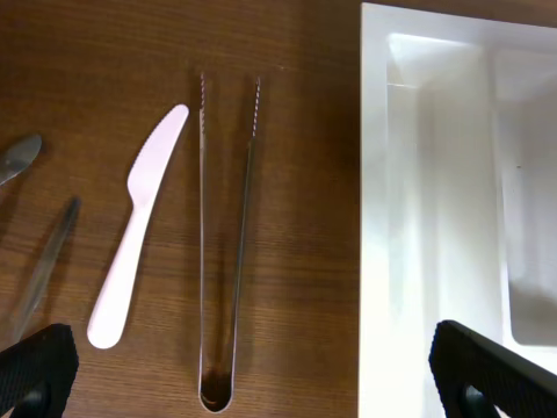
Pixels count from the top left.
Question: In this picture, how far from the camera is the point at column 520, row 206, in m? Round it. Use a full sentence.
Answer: Along the camera's viewing axis, the point at column 520, row 206 is 0.30 m out.

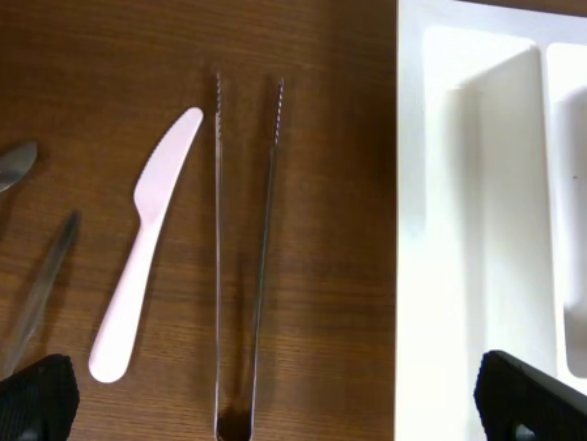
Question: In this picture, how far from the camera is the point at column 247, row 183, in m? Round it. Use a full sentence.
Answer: Along the camera's viewing axis, the point at column 247, row 183 is 0.27 m out.

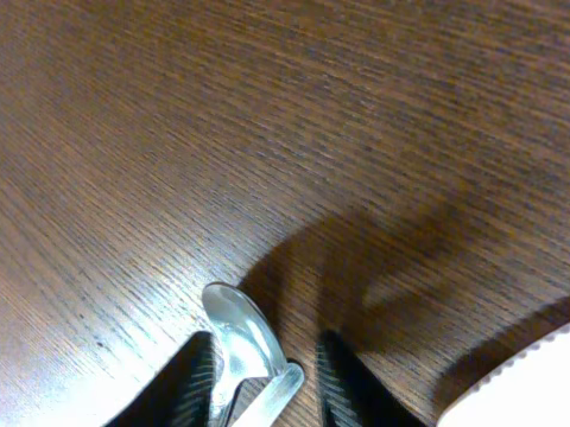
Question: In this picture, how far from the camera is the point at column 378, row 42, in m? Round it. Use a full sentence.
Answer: Along the camera's viewing axis, the point at column 378, row 42 is 0.08 m out.

